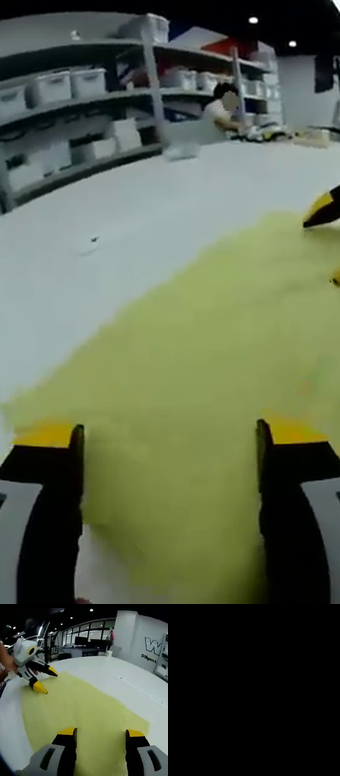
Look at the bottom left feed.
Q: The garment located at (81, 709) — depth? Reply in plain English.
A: The garment located at (81, 709) is at a depth of 161 millimeters.
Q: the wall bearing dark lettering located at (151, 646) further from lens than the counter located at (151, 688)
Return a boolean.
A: true
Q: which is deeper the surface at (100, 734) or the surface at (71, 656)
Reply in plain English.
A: Of the two, the surface at (100, 734) and the surface at (71, 656), the farther is the surface at (71, 656).
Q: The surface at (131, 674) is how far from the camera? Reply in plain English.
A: The surface at (131, 674) is at a depth of 376 millimeters.
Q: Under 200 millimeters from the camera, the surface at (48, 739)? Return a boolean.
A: true
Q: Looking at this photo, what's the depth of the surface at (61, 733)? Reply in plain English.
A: From where the picture was taken, the surface at (61, 733) is about 88 millimeters away.
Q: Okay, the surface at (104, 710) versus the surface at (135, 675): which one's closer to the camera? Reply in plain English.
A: In this photo, of the surface at (104, 710) and the surface at (135, 675), the one closer to the camera is the surface at (104, 710).
